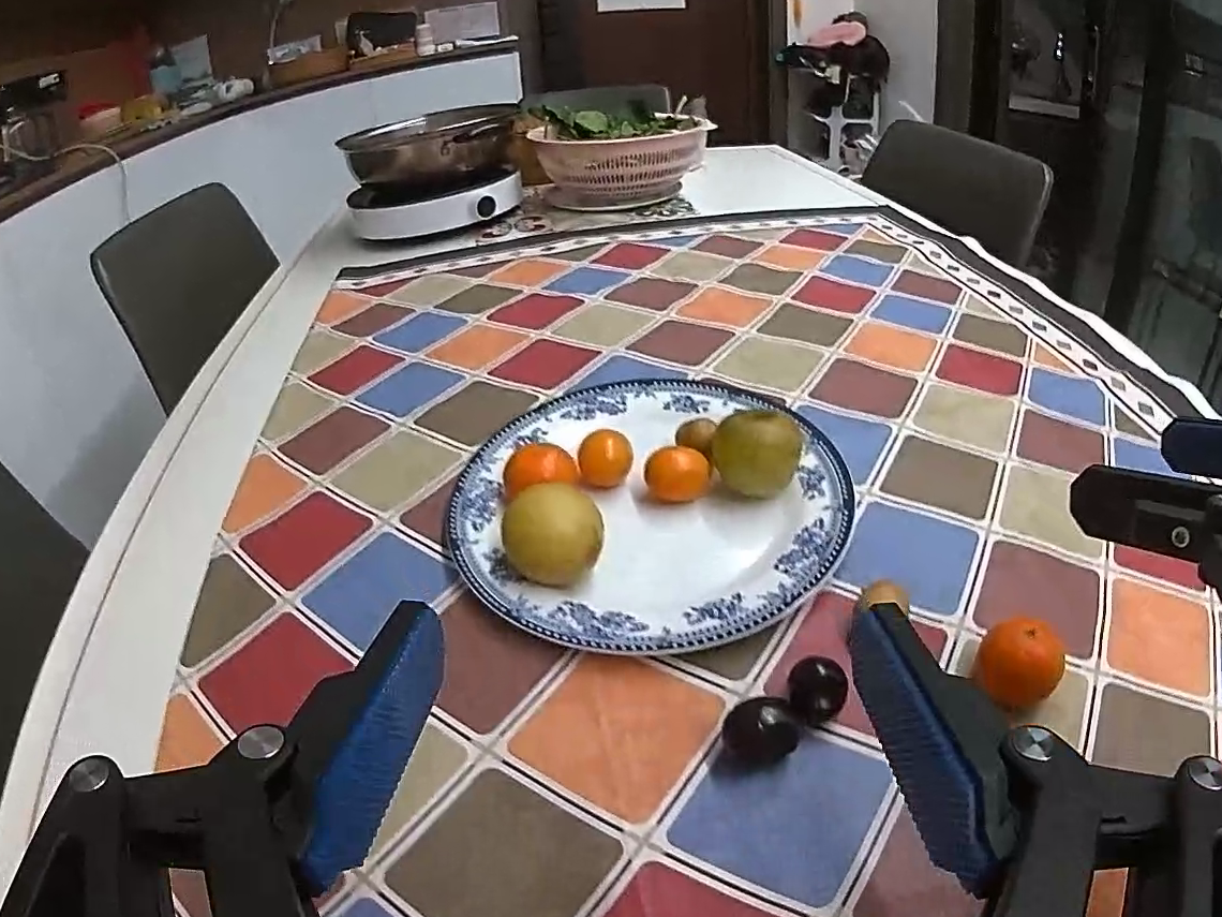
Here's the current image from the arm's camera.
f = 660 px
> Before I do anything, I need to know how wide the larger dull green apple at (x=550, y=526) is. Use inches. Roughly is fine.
2 inches
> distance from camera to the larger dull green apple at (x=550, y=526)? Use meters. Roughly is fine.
0.29 meters
